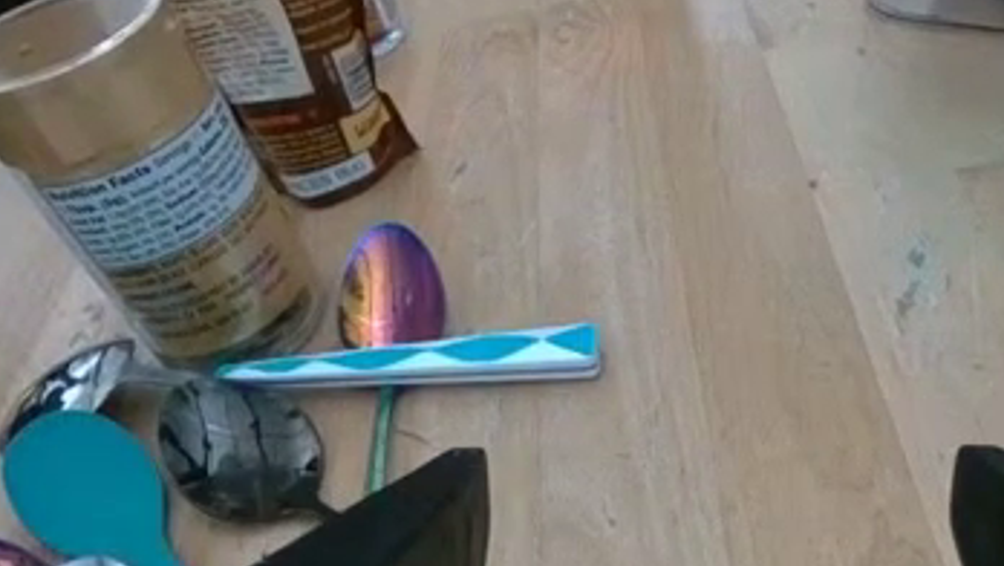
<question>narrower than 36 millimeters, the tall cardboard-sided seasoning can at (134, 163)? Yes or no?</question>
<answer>No.</answer>
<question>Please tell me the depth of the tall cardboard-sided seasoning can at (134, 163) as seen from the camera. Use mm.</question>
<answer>About 244 millimeters.</answer>
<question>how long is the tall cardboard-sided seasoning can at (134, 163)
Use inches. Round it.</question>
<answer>About 4 inches.</answer>
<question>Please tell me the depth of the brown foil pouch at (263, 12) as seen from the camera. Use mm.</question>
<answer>About 315 millimeters.</answer>
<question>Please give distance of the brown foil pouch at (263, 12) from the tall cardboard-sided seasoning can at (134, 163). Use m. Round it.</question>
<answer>About 0.09 meters.</answer>
